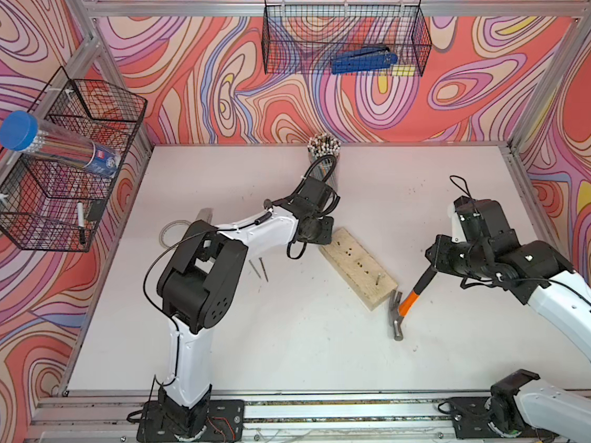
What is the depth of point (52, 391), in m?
0.814
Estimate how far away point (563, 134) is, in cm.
103.7
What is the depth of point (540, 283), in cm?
50.9
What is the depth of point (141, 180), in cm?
114.5
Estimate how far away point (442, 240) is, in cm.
69.7
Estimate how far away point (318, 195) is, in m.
0.799
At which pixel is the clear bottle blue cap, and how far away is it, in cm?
(20, 130), 63.0 cm
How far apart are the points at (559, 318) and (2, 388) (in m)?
0.911
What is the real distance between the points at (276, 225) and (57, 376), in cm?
63.0
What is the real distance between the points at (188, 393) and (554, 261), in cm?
58.8
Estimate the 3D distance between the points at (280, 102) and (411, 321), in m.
0.698
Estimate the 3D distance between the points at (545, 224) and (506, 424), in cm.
61.1
